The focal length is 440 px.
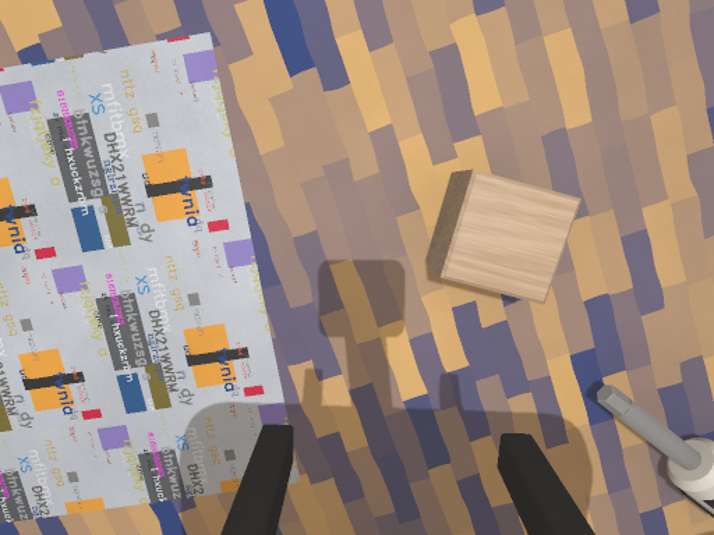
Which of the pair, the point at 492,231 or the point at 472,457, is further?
the point at 472,457

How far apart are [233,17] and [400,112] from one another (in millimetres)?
79

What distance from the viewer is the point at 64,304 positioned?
20.5cm

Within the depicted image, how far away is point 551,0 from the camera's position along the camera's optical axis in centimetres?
18.1

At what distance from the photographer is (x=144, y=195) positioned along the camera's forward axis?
19.6cm

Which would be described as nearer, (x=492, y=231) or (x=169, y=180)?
(x=492, y=231)

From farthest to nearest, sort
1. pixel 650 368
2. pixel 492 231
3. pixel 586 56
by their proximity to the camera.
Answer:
pixel 650 368 → pixel 586 56 → pixel 492 231

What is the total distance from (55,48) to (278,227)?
11.7cm

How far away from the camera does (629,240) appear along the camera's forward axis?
0.650 feet

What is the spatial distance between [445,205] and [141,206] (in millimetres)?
133

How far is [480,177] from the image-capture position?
0.15m

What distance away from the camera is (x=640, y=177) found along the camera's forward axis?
0.19 m

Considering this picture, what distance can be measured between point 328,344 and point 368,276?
0.04 meters

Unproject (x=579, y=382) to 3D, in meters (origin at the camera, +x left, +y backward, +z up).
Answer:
(-0.105, -0.211, -0.054)

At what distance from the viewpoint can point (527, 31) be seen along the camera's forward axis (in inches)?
7.20

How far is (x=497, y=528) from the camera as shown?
0.23 meters

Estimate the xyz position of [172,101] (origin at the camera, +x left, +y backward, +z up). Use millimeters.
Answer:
(78, -188, 71)
